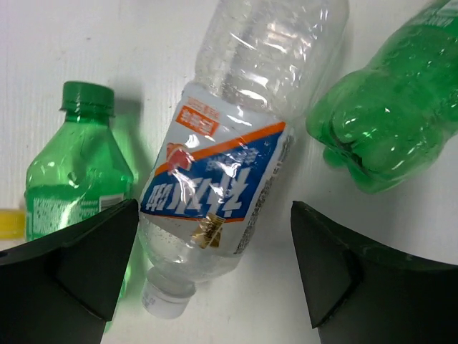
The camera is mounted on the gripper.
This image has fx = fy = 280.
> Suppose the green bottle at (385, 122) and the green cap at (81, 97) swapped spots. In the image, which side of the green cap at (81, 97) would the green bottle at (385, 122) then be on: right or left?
left
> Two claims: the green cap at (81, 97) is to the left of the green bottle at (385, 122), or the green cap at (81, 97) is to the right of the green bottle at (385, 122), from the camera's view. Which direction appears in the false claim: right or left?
right
